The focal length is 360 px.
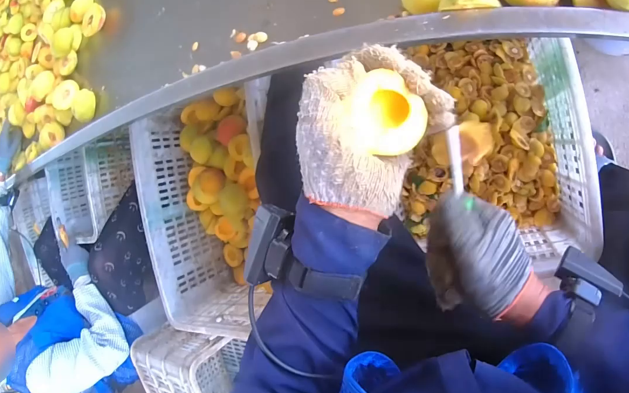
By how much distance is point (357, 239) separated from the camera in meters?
0.279

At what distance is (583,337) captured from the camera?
227 millimetres

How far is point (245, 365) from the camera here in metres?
0.332

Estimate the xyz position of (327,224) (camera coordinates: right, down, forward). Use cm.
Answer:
(1.0, 2.1, 27.1)

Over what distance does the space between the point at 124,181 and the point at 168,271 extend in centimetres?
39.4

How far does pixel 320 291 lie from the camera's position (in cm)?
29.5

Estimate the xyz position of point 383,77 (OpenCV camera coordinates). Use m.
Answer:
(0.048, -0.089, 0.254)

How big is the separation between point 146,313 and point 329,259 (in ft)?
3.055

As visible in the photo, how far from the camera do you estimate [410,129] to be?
270 mm

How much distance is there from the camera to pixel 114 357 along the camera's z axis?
0.761m

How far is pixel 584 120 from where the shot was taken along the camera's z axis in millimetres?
370

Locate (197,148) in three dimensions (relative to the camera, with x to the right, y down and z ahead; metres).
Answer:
(-0.271, -0.114, 0.797)

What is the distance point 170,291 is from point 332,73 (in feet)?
2.415

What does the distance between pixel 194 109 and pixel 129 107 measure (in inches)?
13.21

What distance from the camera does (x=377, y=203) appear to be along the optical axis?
27.5 cm

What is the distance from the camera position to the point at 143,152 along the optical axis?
0.770 metres

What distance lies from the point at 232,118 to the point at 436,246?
1.908 ft
